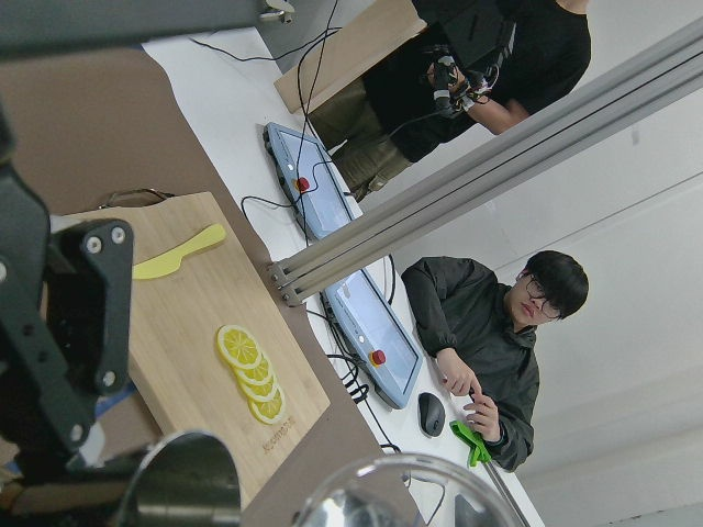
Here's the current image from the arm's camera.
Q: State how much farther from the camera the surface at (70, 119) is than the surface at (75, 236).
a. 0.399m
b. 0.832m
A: a.
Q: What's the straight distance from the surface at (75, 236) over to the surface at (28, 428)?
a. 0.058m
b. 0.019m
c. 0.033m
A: a.
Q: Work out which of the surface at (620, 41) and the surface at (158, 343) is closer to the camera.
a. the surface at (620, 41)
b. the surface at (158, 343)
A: b.
